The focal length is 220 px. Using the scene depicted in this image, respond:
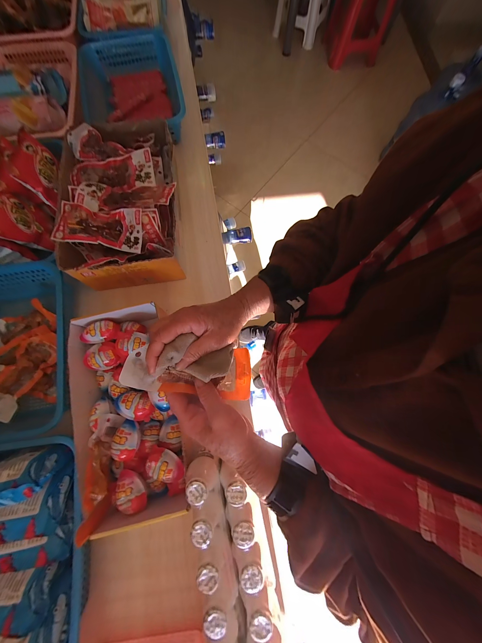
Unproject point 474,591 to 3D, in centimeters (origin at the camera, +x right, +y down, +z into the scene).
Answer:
(13.3, 15.4, 12.5)

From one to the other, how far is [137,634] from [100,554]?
0.144 m

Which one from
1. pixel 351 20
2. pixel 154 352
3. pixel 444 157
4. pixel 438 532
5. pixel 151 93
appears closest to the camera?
pixel 438 532

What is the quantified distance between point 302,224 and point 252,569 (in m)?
0.490

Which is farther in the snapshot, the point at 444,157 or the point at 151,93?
the point at 151,93

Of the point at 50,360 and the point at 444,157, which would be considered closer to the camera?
the point at 444,157

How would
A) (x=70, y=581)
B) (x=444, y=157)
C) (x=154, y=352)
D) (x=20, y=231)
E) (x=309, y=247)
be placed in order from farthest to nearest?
(x=20, y=231), (x=70, y=581), (x=309, y=247), (x=154, y=352), (x=444, y=157)

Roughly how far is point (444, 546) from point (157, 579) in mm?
514

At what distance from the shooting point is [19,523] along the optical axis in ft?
1.149

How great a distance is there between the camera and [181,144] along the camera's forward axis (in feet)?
2.037

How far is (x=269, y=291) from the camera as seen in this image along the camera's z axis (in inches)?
12.47

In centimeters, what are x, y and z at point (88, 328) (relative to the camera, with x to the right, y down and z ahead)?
(-29.2, 1.3, 42.2)

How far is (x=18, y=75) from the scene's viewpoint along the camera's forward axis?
1.691ft

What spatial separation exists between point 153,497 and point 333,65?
2.626 m

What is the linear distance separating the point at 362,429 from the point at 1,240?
0.678m

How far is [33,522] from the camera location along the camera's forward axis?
351 millimetres

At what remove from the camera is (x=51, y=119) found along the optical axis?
52.2cm

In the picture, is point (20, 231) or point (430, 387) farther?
point (20, 231)

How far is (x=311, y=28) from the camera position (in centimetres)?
156.4

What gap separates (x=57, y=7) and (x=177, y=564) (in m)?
1.423

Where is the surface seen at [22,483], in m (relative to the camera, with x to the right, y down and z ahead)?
(-0.329, 0.243, 0.330)

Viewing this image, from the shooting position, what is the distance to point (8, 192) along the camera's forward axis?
0.470 m

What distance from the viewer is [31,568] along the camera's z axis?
342 millimetres
